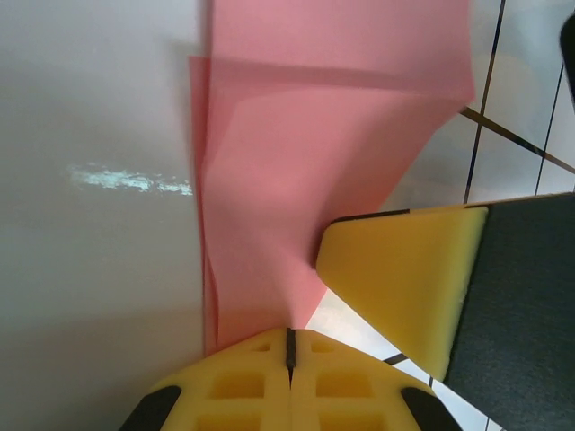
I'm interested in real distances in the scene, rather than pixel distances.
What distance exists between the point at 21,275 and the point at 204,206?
3.3 centimetres

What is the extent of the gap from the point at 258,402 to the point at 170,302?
0.03m

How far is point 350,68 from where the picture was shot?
9.5cm

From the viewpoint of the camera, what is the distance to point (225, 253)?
0.08 metres

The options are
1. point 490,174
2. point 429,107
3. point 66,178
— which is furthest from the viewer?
point 490,174

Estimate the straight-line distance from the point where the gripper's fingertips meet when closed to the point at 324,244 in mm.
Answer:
28

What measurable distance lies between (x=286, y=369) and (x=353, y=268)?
2.8 centimetres

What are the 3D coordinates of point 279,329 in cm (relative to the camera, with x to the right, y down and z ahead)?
(-0.2, 2.8, 9.0)

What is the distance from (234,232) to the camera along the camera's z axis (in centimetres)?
8.0

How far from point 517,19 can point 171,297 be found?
186 mm

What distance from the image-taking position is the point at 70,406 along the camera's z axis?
0.209 ft

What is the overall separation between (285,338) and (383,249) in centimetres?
3.1

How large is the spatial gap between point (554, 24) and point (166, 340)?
244 millimetres

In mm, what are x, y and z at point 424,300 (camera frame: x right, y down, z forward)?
(28, 16, 71)

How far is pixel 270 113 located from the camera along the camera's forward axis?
0.264 feet

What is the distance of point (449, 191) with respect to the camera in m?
0.14

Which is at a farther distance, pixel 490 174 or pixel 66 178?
pixel 490 174

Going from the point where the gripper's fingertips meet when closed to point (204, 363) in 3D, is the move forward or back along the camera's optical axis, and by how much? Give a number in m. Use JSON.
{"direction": "back", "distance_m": 0.021}

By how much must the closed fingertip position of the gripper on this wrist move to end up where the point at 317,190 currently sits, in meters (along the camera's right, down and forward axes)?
(0.007, -0.041, 0.001)

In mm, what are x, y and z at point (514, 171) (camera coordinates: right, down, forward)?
(123, -24, 189)

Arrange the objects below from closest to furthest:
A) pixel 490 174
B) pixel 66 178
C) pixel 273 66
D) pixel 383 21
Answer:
1. pixel 66 178
2. pixel 273 66
3. pixel 383 21
4. pixel 490 174

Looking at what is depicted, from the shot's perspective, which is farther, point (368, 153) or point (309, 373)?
point (368, 153)

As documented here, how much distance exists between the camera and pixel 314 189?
9.4cm

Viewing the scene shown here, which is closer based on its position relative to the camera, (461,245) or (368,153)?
(461,245)

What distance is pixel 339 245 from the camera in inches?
3.53

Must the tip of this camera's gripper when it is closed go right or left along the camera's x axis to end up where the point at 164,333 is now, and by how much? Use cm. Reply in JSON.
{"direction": "left", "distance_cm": 2.6}

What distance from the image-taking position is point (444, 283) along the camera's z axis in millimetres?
68
